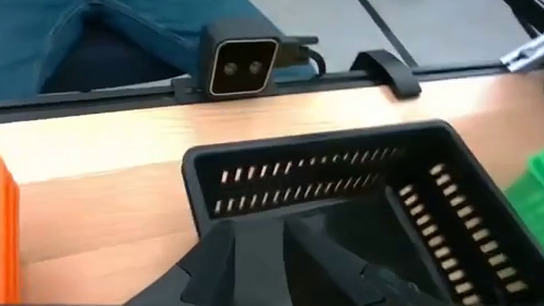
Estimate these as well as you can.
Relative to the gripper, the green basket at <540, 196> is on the right.
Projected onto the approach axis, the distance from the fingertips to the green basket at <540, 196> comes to 9 centimeters.
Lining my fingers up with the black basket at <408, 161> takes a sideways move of 10 centimeters right.
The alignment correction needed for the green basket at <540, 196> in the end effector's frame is 17 centimeters right and 3 centimeters down.
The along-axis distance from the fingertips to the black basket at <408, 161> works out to 11 centimeters.
